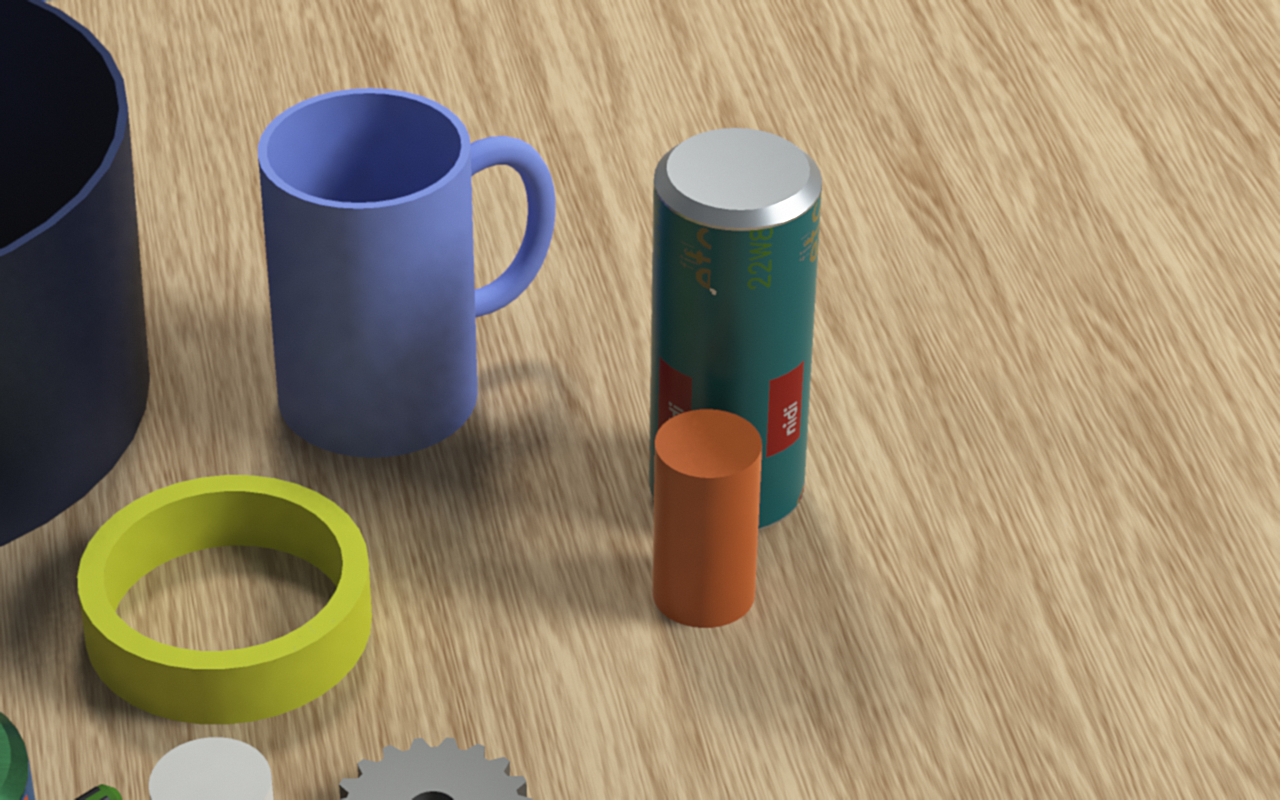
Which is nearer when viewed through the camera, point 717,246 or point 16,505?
point 717,246

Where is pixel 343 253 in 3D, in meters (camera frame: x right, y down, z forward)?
(-0.097, -0.048, 1.013)

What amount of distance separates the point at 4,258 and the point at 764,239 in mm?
237

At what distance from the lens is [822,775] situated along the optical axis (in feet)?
3.122

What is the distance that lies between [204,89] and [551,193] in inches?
8.91

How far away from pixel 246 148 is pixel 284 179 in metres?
0.164

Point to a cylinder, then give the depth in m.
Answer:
(706, 517), 0.972 m

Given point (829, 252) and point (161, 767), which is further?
point (829, 252)

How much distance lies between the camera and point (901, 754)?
959 millimetres

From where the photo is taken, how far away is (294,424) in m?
1.075

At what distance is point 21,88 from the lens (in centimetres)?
110.6

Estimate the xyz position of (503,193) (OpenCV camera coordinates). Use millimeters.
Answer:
(-53, -79, 1190)

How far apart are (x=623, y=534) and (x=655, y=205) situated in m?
0.125

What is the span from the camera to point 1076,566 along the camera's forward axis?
1.027 metres

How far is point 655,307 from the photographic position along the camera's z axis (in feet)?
3.266

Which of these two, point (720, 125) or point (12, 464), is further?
point (720, 125)

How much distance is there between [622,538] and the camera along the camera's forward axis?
3.399ft

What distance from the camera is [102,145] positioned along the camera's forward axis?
3.549 ft
